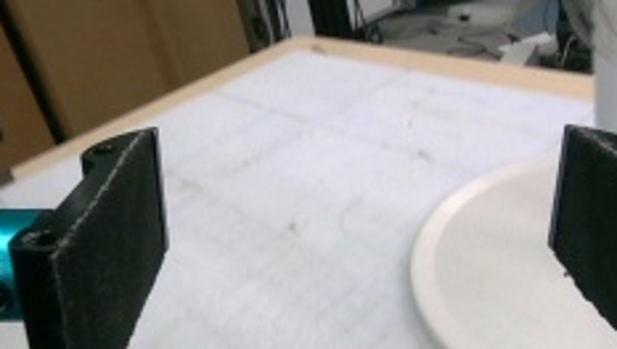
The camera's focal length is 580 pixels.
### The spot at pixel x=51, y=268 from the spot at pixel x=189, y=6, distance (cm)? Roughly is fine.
209

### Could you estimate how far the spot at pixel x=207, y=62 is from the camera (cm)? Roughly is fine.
213

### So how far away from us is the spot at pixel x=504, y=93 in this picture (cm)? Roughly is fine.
50

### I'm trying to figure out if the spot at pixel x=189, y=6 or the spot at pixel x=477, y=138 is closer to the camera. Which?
spot at pixel x=477, y=138

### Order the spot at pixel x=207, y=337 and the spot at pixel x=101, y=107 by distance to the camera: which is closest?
spot at pixel x=207, y=337

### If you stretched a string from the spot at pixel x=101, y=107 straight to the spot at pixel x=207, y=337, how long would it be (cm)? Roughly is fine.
177

